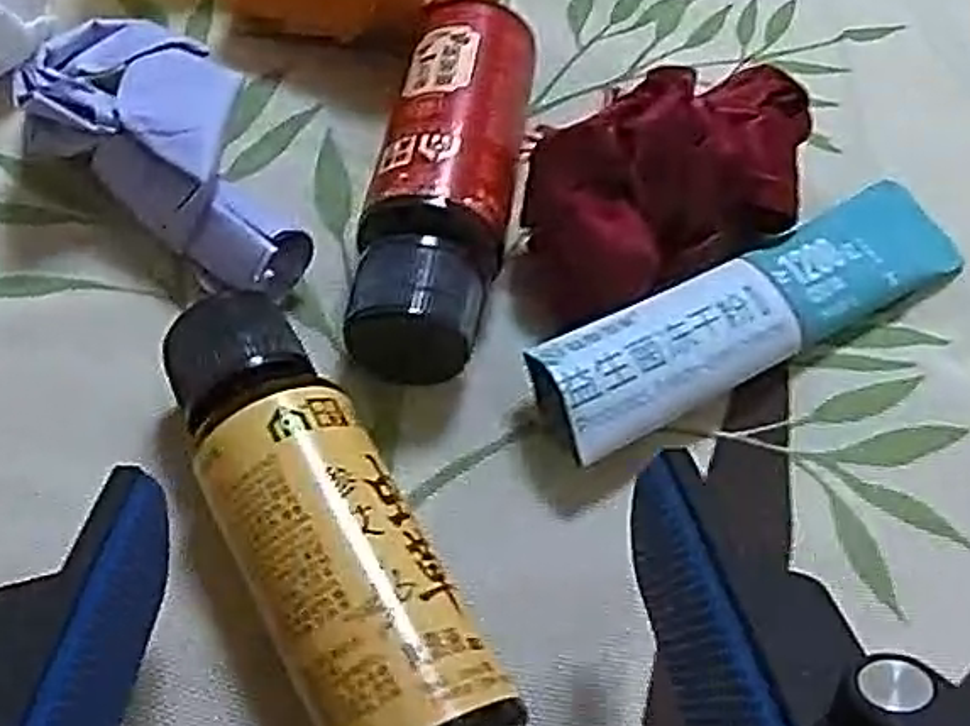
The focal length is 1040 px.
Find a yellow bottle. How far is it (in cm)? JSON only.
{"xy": [351, 583], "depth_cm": 11.3}
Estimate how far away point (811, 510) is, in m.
0.14
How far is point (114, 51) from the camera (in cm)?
18.7
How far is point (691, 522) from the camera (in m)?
0.10
